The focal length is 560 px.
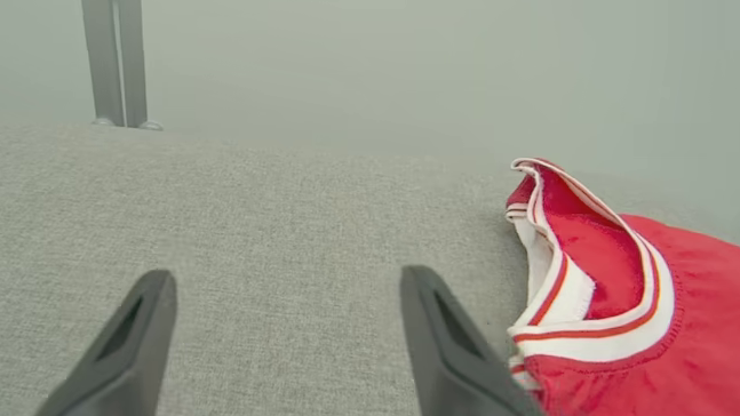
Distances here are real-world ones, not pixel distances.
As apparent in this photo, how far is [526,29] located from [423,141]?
7.47 inches

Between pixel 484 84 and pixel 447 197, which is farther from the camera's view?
pixel 484 84

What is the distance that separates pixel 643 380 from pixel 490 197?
192 millimetres

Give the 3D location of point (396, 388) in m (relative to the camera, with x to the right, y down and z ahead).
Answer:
(0.011, 0.078, 0.244)

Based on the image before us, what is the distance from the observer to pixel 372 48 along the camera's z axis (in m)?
0.76

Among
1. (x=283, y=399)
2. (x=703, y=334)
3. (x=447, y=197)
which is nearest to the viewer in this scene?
(x=283, y=399)

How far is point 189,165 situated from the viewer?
1.289 feet

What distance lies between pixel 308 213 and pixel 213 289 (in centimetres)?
9.9

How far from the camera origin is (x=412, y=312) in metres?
0.10

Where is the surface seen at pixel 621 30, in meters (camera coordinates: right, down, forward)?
(0.314, -0.224, 0.790)

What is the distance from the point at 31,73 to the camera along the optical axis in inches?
28.52

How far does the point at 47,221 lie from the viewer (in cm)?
29.6

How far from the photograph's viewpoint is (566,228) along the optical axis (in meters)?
0.34

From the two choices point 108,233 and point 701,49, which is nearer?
point 108,233

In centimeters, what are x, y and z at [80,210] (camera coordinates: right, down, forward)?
(-17.0, 0.1, 31.0)

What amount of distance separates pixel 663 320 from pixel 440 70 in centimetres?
56.2

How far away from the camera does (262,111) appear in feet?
2.59

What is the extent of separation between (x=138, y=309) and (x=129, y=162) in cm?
32.0

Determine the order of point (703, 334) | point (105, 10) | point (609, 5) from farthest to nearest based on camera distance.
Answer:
1. point (609, 5)
2. point (105, 10)
3. point (703, 334)

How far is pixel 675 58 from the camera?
81.8cm

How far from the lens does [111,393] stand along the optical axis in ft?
0.25

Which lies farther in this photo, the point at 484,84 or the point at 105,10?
the point at 484,84

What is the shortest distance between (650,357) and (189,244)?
226 mm
